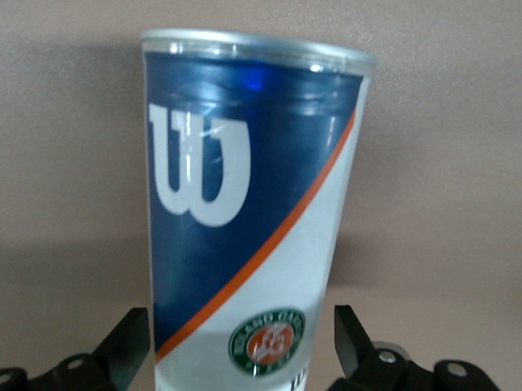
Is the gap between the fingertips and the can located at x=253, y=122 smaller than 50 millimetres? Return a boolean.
false
